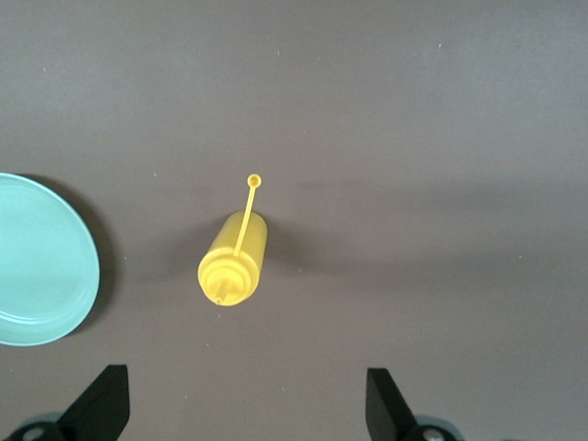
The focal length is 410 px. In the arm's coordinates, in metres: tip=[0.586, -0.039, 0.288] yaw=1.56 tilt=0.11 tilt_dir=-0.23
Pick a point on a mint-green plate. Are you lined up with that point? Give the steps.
Mint-green plate: pixel (19, 269)
Where the gripper would land: (271, 224)
Offset right in the picture ≈ -0.288 m
Offset up in the picture ≈ -0.050 m
Picture right, in the arm's axes = (cos(yaw), sin(yaw)) = (cos(1.56), sin(1.56)) = (0.011, 1.000)
Picture up, in the arm's axes = (-sin(yaw), cos(yaw)) = (-1.000, 0.011)
Move = offset right * picture right + offset up * picture up = -0.288 * (0.011, 1.000) + (-0.050) * (-1.000, 0.011) = (0.047, -0.289) m
Goal = tip + move = (0.586, -0.039) + (0.047, -0.289) = (0.633, -0.328) m
Distance to move = sqrt(0.047^2 + (-0.289)^2) = 0.293 m
Lined up (within 0.02 m)? 0.293 >= 0.02, so no
